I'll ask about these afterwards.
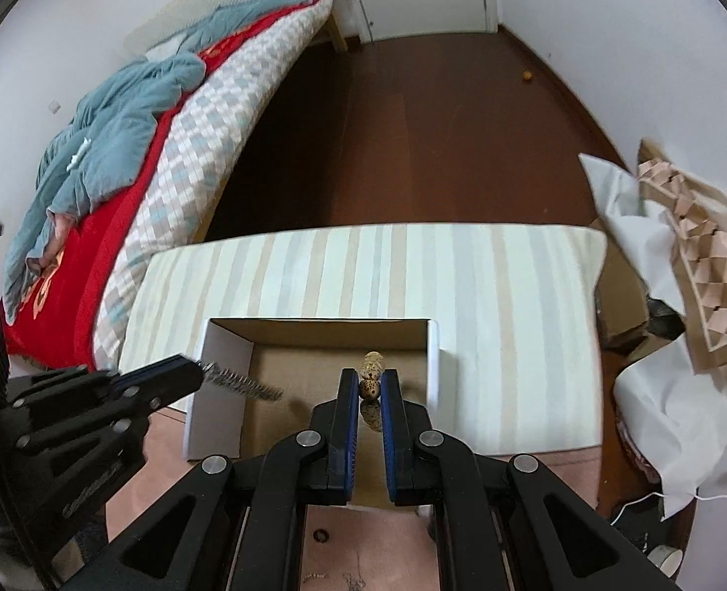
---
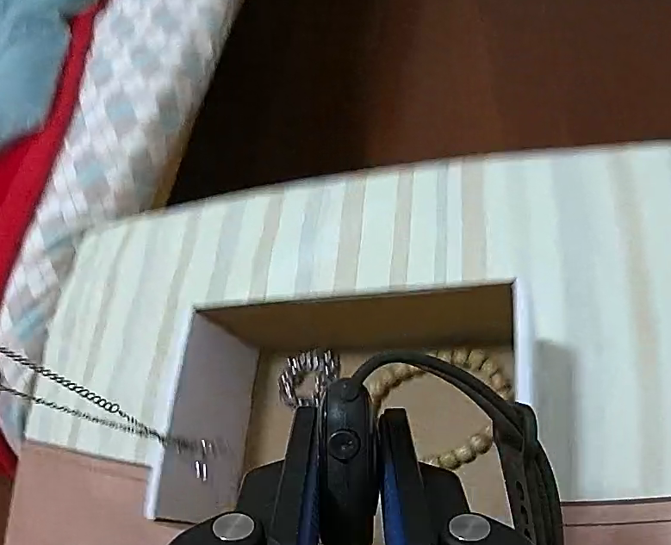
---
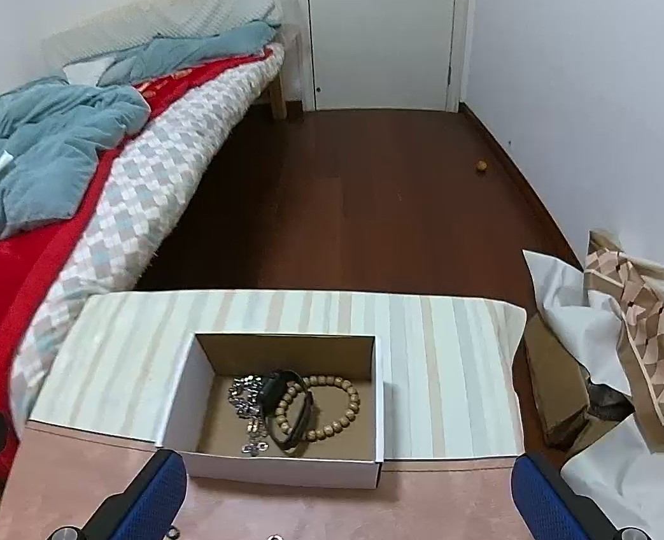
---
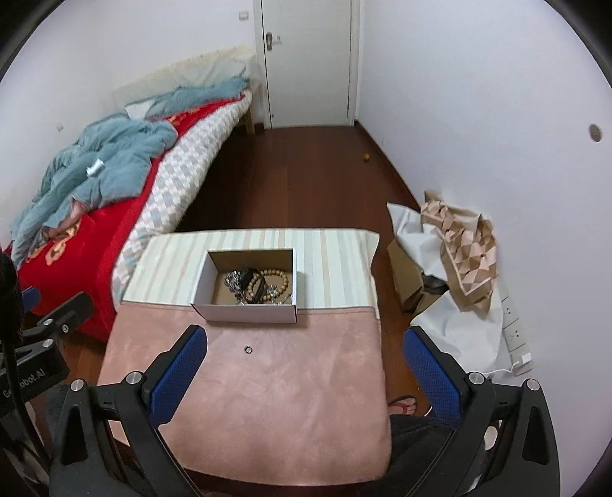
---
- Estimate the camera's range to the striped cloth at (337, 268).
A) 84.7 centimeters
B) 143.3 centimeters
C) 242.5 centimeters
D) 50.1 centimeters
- D
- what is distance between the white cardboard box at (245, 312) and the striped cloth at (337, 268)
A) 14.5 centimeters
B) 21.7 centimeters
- B
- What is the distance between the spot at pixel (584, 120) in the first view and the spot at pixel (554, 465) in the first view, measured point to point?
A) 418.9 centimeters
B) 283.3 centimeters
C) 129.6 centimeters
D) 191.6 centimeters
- C
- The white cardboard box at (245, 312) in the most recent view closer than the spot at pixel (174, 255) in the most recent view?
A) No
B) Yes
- B
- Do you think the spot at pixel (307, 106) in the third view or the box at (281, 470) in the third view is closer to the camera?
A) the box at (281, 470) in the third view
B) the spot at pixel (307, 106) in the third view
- A
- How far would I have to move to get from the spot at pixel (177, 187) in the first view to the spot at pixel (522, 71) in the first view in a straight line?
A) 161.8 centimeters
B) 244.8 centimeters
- A
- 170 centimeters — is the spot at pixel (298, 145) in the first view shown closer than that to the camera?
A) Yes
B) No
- A
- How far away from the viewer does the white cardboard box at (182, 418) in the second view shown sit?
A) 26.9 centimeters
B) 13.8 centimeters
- A
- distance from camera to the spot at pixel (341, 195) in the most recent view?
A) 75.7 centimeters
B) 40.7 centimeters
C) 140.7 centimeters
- C
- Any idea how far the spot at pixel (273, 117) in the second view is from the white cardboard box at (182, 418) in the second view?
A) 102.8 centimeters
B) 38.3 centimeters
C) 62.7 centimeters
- A
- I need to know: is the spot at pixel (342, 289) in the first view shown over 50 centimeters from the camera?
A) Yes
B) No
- B
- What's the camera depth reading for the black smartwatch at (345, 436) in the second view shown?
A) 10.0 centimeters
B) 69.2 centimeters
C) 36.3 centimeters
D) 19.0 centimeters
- A
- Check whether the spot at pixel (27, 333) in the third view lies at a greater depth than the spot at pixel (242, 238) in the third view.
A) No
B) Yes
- A
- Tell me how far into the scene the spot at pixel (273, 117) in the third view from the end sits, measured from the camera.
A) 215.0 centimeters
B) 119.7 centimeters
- B
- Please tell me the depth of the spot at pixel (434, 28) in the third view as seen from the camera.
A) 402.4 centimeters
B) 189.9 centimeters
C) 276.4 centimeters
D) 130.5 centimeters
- B
